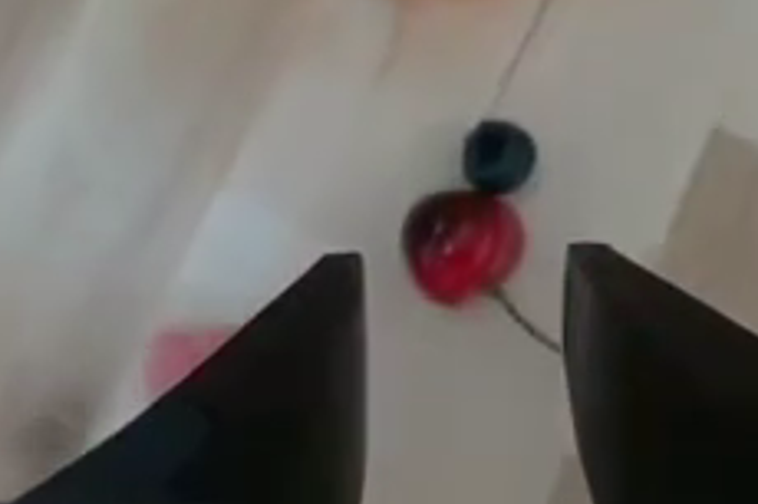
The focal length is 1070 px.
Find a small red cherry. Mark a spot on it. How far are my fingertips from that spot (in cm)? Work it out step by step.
Where the fingertips would meet: at (459, 296), depth ≈ 11.0 cm
Small red cherry: at (463, 232), depth ≈ 20.2 cm
Forward = object depth − fingertip depth = 20.2 − 11.0 = 9.2 cm
Right of the fingertips ≈ 0.9 cm
Down from the fingertips ≈ 0.4 cm
Total distance = √(forward² + right² + down²) = √(9.2² + 0.9² + 0.4²) = 9.3 cm
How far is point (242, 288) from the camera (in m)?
0.218
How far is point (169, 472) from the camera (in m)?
0.062
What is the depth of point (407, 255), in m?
0.206
